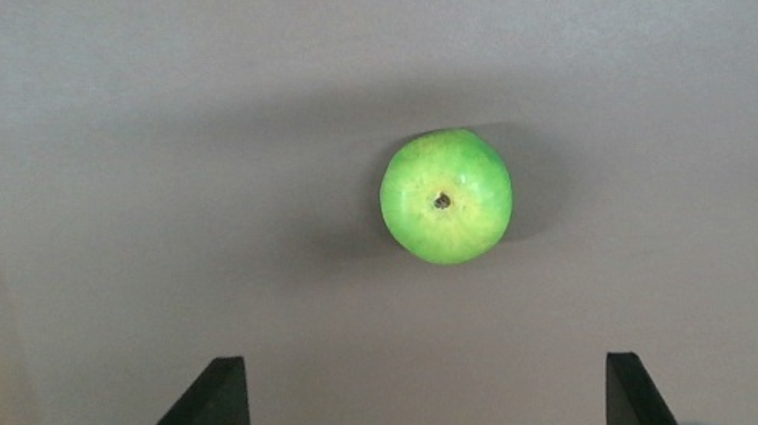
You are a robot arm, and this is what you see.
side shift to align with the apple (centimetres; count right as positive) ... +0.2
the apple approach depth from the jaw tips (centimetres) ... 17.4
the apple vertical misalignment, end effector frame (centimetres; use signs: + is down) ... -1.7
